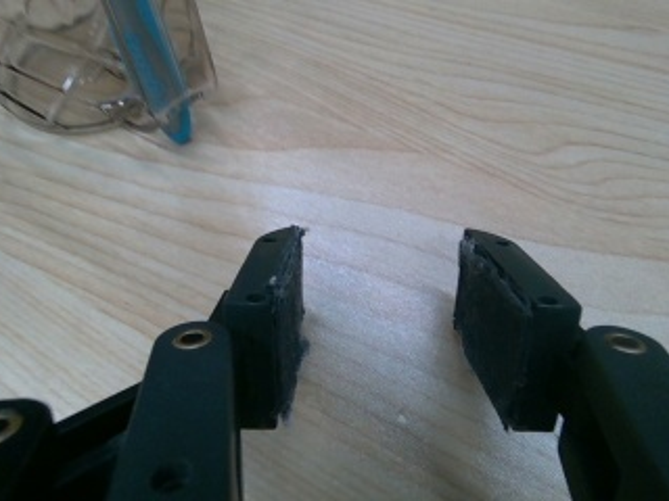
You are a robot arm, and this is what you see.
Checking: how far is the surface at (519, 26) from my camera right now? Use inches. 6.6 in
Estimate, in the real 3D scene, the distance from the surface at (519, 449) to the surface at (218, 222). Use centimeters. 9.3 cm
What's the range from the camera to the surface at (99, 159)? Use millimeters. 143 mm
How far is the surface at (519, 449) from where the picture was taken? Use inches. 3.7 in
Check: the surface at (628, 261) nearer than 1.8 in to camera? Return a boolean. False
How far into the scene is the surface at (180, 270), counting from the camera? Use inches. 4.7 in
